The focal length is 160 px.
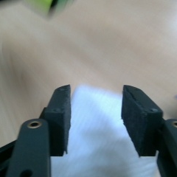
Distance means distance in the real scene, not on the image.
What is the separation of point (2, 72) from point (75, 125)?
0.421 ft

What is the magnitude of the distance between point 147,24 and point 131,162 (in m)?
0.216

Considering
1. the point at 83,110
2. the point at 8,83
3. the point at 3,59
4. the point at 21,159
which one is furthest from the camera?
the point at 3,59

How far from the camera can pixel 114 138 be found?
0.459ft

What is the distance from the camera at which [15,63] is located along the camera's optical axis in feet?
0.708

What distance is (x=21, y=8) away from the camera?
13.24 inches

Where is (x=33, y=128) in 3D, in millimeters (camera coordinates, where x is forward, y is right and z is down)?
(65, -23, 16)

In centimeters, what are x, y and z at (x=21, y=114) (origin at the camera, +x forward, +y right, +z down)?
(16.3, -7.0, 2.6)

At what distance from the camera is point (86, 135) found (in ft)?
0.472

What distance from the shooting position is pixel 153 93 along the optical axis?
0.168 meters

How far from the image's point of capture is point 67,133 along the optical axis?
8.3 centimetres

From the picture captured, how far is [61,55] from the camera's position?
0.724 feet

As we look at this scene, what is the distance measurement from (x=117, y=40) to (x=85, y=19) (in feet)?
0.286

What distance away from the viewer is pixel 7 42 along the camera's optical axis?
25.3 cm

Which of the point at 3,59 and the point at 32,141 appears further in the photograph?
the point at 3,59

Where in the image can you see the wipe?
[95, 124]

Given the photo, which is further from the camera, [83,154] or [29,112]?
[29,112]

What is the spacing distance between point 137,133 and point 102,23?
229 millimetres
